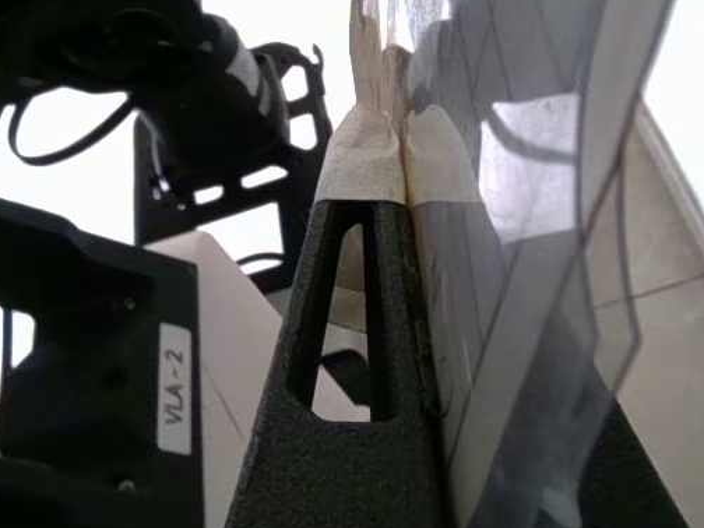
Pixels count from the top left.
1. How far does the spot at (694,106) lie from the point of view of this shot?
127.6 cm.
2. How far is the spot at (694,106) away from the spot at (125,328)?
118.4 cm.
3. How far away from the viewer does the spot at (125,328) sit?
25.5 cm.
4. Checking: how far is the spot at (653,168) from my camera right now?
159.3 cm.
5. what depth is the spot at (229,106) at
54.0 cm.
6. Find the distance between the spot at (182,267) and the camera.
27.4 cm.
